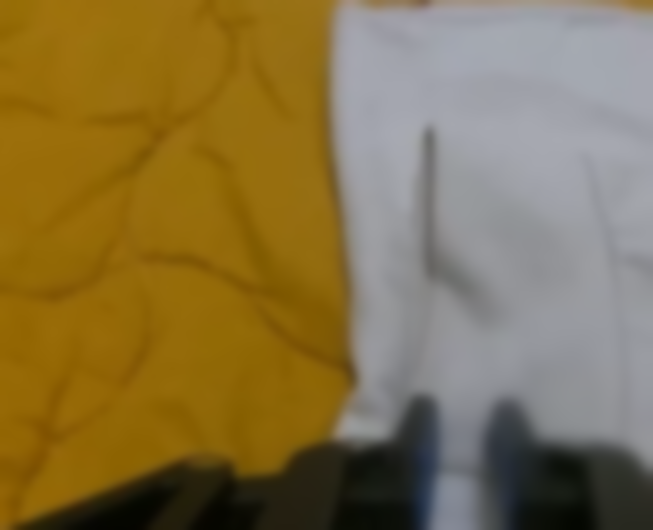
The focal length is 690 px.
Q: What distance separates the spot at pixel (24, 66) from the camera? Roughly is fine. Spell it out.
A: Twenty-seven centimetres
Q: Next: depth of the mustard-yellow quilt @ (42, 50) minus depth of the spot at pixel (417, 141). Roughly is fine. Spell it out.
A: Five centimetres
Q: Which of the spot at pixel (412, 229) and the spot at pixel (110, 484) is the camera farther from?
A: The spot at pixel (412, 229)
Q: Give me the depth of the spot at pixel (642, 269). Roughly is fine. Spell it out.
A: Eighteen centimetres
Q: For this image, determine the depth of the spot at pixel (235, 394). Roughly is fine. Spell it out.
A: Eighteen centimetres
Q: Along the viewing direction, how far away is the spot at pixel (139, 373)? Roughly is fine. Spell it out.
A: Eighteen centimetres
